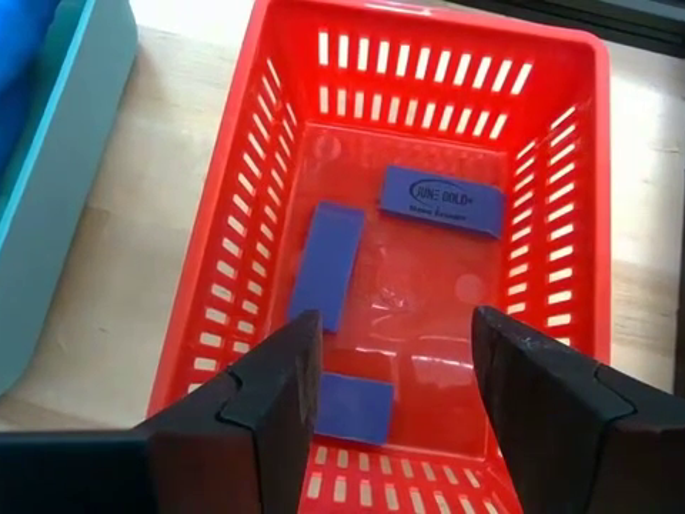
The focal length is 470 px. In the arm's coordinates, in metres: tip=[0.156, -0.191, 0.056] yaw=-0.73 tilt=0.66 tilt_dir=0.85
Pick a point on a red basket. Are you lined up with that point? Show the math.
Red basket: at (381, 84)
Spot straight below the gripper: (390, 360)
Error right in the image ≈ -0.004 m
Error up in the image ≈ 0.100 m
Image right, in the arm's axes = (cos(yaw), sin(yaw)) = (cos(-0.73), sin(-0.73)) = (0.745, -0.667)
Image up, in the arm's axes = (-sin(yaw), cos(yaw)) = (0.667, 0.745)
Move = error right × image right + error up × image up = -0.004 × (0.745, -0.667) + 0.100 × (0.667, 0.745) = (0.064, 0.077) m
Target = tip + move = (0.156, -0.191) + (0.064, 0.077) = (0.220, -0.114) m
Distance to move = √(0.064² + 0.077²) = 0.100 m
Lined up (within 0.02 m)? 0.100 ≥ 0.02, so no
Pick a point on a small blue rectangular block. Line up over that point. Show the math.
Small blue rectangular block: at (356, 399)
Spot straight below the gripper: (390, 360)
Error right in the image ≈ -0.013 m
Error up in the image ≈ -0.013 m
Image right, in the arm's axes = (cos(yaw), sin(yaw)) = (cos(-0.73), sin(-0.73)) = (0.745, -0.667)
Image up, in the arm's axes = (-sin(yaw), cos(yaw)) = (0.667, 0.745)
Move = error right × image right + error up × image up = -0.013 × (0.745, -0.667) + (-0.013) × (0.667, 0.745) = (-0.018, -0.001) m
Target = tip + move = (0.156, -0.191) + (-0.018, -0.001) = (0.138, -0.192) m
Distance to move = √((-0.018)² + (-0.001)²) = 0.018 m
Lined up before the move (within 0.02 m)? 0.018 < 0.02, so yes
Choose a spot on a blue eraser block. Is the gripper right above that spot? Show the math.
Blue eraser block: at (460, 204)
Spot straight below the gripper: (390, 360)
Error right in the image ≈ 0.027 m
Error up in the image ≈ 0.061 m
Image right, in the arm's axes = (cos(yaw), sin(yaw)) = (cos(-0.73), sin(-0.73)) = (0.745, -0.667)
Image up, in the arm's axes = (-sin(yaw), cos(yaw)) = (0.667, 0.745)
Move = error right × image right + error up × image up = 0.027 × (0.745, -0.667) + 0.061 × (0.667, 0.745) = (0.061, 0.027) m
Target = tip + move = (0.156, -0.191) + (0.061, 0.027) = (0.217, -0.164) m
Distance to move = √(0.061² + 0.027²) = 0.067 m
Lined up (within 0.02 m)? 0.067 ≥ 0.02, so no
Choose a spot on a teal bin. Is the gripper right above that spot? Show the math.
Teal bin: at (23, 222)
Spot straight below the gripper: (390, 360)
Error right in the image ≈ -0.111 m
Error up in the image ≈ 0.036 m
Image right, in the arm's axes = (cos(yaw), sin(yaw)) = (cos(-0.73), sin(-0.73)) = (0.745, -0.667)
Image up, in the arm's axes = (-sin(yaw), cos(yaw)) = (0.667, 0.745)
Move = error right × image right + error up × image up = -0.111 × (0.745, -0.667) + 0.036 × (0.667, 0.745) = (-0.059, 0.101) m
Target = tip + move = (0.156, -0.191) + (-0.059, 0.101) = (0.097, -0.090) m
Distance to move = √((-0.059)² + 0.101²) = 0.117 m
Lined up (within 0.02 m)? 0.117 ≥ 0.02, so no
